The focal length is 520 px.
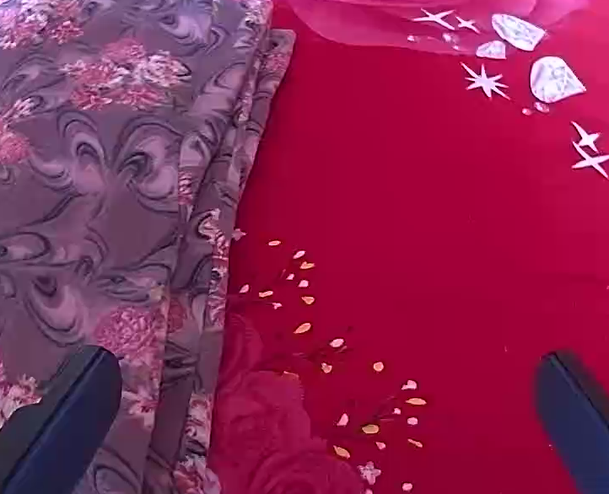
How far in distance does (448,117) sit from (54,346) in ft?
0.69

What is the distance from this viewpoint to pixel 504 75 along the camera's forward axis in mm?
273

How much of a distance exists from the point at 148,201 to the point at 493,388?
5.94 inches

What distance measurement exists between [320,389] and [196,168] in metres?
0.10

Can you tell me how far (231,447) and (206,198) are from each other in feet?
0.33

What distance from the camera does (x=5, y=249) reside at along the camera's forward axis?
18.3cm

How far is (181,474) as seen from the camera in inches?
6.25

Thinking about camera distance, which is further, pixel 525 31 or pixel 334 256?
pixel 525 31

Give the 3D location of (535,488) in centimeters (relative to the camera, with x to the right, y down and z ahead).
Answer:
(8.1, 8.8, 15.9)

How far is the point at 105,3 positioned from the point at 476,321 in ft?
0.86

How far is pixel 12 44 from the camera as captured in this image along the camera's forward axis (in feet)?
0.81

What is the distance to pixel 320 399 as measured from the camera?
18.3cm

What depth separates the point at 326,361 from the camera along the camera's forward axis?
0.625 ft

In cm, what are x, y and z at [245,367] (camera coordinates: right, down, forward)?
(-2.2, 4.5, 19.0)

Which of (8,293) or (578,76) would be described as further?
(578,76)

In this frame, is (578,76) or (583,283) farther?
(578,76)

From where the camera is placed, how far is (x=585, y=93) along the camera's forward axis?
265 mm

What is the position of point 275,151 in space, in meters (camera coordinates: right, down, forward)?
(-0.014, -0.046, 0.248)

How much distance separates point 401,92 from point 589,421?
217mm

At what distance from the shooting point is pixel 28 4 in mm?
267

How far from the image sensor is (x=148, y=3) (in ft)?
0.88
